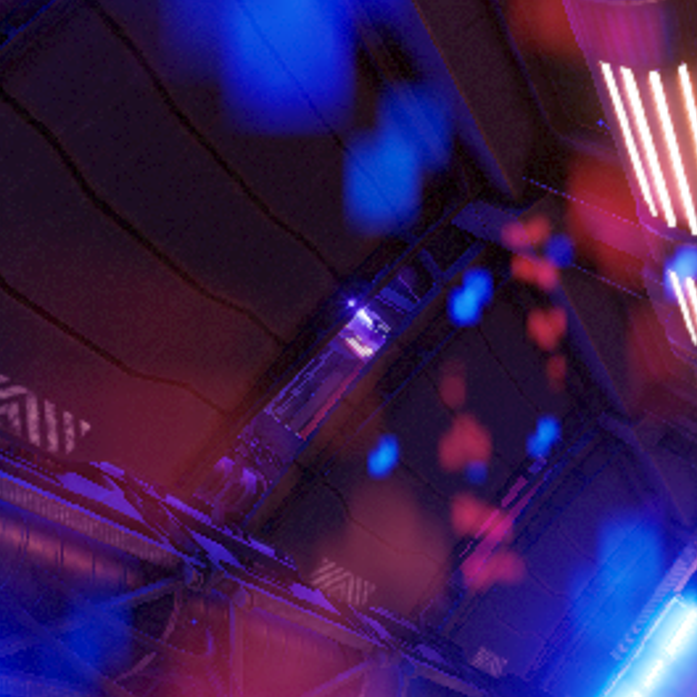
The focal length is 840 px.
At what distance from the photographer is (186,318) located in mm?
7687

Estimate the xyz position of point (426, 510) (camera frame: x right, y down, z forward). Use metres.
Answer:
(1.11, 2.18, 11.17)

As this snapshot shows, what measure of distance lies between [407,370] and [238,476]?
22.5ft

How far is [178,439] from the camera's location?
321 inches

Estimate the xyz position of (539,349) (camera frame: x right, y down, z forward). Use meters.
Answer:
(2.60, 0.03, 10.97)

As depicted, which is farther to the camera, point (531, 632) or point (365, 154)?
point (531, 632)

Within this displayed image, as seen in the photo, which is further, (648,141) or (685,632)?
(648,141)

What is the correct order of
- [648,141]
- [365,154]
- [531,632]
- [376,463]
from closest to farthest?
[648,141], [365,154], [376,463], [531,632]

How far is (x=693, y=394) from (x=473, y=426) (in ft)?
10.1

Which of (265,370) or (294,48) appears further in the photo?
(265,370)

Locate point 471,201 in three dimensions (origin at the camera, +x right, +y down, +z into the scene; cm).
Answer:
(134, -152, 881)

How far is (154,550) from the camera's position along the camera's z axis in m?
10.5

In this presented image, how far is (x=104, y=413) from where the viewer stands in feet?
24.8

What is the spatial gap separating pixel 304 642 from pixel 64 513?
581 centimetres

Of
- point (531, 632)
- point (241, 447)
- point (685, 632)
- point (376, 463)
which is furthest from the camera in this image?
point (241, 447)

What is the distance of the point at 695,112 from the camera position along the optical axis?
4.20 metres

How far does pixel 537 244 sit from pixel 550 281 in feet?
3.40

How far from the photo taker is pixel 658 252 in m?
5.40

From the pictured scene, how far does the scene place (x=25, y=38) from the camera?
18.9 feet

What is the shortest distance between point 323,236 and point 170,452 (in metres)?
2.43

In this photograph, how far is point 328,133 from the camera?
767 centimetres

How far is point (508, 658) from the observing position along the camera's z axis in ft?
48.1

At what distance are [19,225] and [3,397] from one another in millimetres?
1326
